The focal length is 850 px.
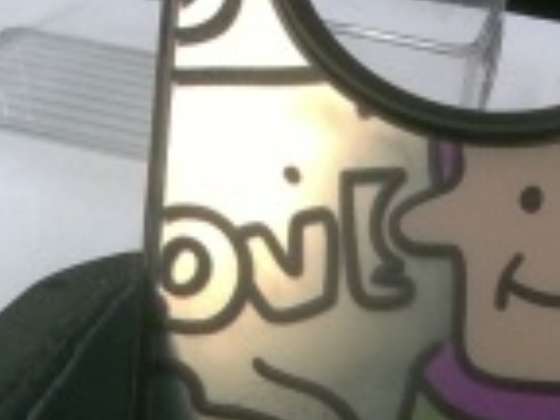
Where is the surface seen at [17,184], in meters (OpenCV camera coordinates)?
(-0.098, -0.009, 0.342)

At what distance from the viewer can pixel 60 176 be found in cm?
34.8

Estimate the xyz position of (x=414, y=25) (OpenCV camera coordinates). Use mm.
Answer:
(59, -80, 364)

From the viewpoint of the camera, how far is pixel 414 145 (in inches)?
3.38

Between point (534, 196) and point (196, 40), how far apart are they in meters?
0.039

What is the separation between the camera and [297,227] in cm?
8.5

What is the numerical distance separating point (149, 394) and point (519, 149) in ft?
0.144

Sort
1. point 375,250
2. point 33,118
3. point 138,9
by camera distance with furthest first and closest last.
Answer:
1. point 33,118
2. point 138,9
3. point 375,250

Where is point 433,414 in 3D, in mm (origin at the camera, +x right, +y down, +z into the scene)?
(15, 20, 79)

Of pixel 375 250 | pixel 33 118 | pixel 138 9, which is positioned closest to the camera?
pixel 375 250

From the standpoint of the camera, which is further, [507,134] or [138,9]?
[138,9]

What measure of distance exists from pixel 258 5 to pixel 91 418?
0.148ft

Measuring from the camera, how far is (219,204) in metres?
0.087

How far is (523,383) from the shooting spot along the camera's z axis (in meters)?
0.078

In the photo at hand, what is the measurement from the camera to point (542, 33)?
0.492 m

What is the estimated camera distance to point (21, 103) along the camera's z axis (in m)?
0.369

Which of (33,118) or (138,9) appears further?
(33,118)

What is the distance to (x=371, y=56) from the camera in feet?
0.954

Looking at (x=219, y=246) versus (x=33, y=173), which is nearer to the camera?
(x=219, y=246)

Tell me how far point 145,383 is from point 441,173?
3.6 centimetres

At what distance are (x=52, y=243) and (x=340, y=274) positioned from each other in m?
0.244

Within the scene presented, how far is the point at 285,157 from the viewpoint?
87 millimetres
